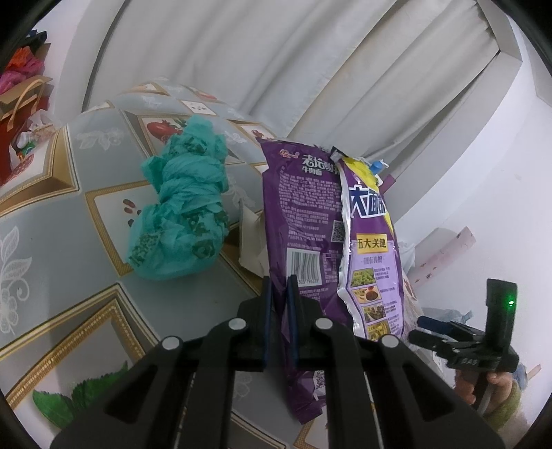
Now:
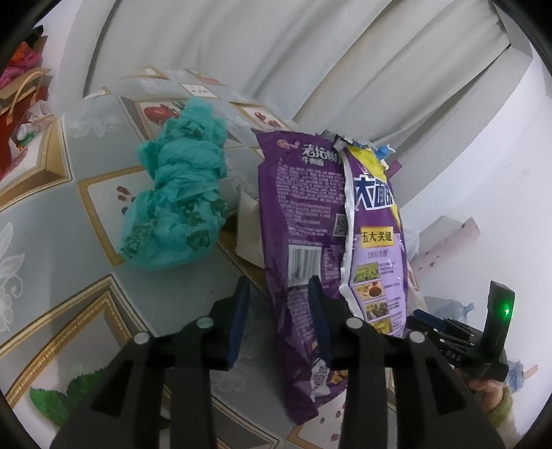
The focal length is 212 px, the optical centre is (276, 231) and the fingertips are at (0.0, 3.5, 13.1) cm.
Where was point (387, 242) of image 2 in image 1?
[382, 248]
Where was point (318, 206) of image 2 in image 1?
[317, 213]
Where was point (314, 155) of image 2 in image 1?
[313, 165]
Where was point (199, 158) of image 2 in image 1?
[202, 172]
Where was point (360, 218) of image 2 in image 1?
[355, 225]
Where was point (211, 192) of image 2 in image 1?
[214, 205]
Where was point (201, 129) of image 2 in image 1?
[203, 144]
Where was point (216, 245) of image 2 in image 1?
[219, 256]
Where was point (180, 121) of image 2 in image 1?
[183, 138]
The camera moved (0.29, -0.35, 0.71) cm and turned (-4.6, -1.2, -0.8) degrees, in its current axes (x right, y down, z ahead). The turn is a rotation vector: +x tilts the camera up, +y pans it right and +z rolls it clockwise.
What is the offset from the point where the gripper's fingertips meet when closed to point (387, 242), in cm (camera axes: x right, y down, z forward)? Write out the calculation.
Match in image 1: (382, 248)
Lens distortion: too large to triangulate
Estimated depth ≈ 16.0 cm
Right of the camera ≈ 9.4 cm
Down from the camera ≈ 0.9 cm
From the fingertips = (right, down, depth) − fingertips = (9.4, 0.9, 16.0) − (0.0, 3.5, 13.1) = (9.4, -2.6, 2.9) cm
If I closed now, would that point be between the fingertips? no
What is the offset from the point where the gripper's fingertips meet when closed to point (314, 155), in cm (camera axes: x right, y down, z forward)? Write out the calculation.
Match in image 1: (313, 165)
Lens distortion: small
Corrected for the turn = (313, 165) rotated by (4.6, 1.2, 0.8) degrees = (320, 146)
Parallax in y = 146 − 155 = -9 px, too small to triangulate
Estimated depth ≈ 14.5 cm
Right of the camera ≈ 2.8 cm
Down from the camera ≈ -5.5 cm
From the fingertips = (right, down, depth) − fingertips = (2.8, -5.5, 14.5) − (0.0, 3.5, 13.1) = (2.8, -9.0, 1.4) cm
If I closed now, would that point be between the fingertips? no
